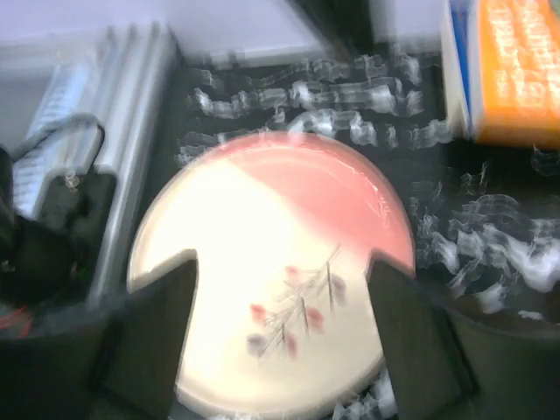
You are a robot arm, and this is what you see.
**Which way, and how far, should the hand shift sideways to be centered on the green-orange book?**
6.5 in to the right

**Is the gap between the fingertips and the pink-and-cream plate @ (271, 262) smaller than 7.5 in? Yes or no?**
yes

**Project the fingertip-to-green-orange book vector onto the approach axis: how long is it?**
roughly 6.1 in

